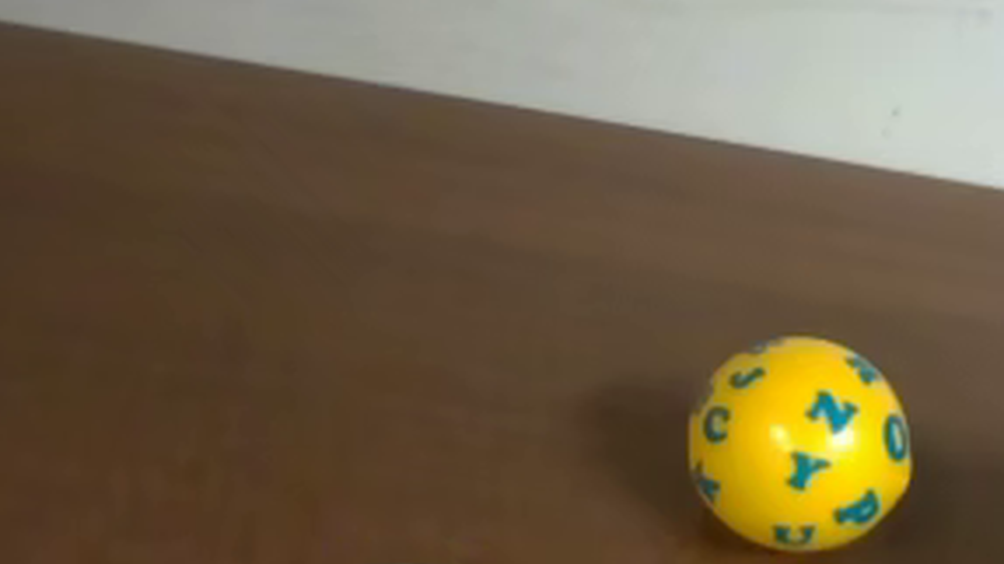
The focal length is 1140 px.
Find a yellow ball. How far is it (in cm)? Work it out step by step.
Location: (799, 439)
Endpoints: (690, 444), (907, 444)
Size in pixels = 907 − 690 = 217 px
True size ≈ 6.3 cm
Distance = focal length × true size ÷ size in pixels = 1140 × 6.3 ÷ 217 = 33.1 cm
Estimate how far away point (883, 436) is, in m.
0.33
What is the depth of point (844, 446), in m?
0.32
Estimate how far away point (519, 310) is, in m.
0.45
